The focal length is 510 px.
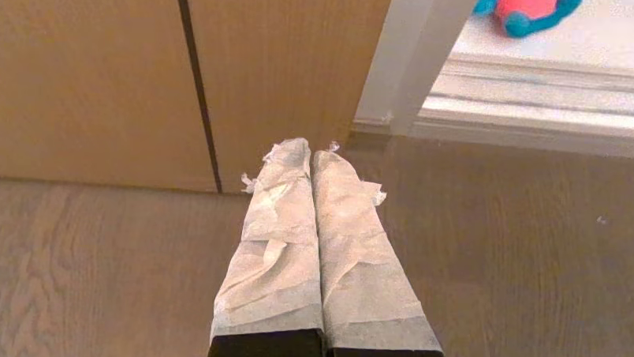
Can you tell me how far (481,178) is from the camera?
822mm

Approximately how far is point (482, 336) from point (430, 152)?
0.922 feet

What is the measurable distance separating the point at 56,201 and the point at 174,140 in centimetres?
26.7

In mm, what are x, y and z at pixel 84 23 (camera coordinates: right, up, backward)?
(-194, 130, -408)

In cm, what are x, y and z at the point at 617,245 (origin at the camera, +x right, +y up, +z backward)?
(43.6, -9.8, -80.0)

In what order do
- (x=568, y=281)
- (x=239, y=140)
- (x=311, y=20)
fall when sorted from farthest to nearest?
(x=568, y=281) > (x=239, y=140) > (x=311, y=20)

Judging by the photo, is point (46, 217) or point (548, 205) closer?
point (46, 217)

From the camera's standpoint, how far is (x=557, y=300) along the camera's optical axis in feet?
2.478

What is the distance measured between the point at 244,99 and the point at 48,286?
16.37 inches

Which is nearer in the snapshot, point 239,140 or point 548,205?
point 239,140

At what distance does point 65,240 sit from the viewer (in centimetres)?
70.8

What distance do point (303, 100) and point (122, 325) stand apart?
15.99 inches

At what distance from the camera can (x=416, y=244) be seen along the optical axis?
76.7 centimetres

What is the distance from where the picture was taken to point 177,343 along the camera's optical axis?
0.672m

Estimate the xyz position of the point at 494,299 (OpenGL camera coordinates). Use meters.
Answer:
(0.245, -0.169, -0.746)

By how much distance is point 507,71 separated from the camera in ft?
2.682

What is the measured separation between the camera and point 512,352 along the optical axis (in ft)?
2.357

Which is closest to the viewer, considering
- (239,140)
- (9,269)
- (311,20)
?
(311,20)

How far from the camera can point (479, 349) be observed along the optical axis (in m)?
0.715

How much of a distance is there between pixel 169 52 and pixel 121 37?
1.68 inches

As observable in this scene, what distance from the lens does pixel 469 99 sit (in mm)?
794

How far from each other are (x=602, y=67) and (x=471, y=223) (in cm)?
31.1

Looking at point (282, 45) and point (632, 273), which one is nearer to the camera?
point (282, 45)
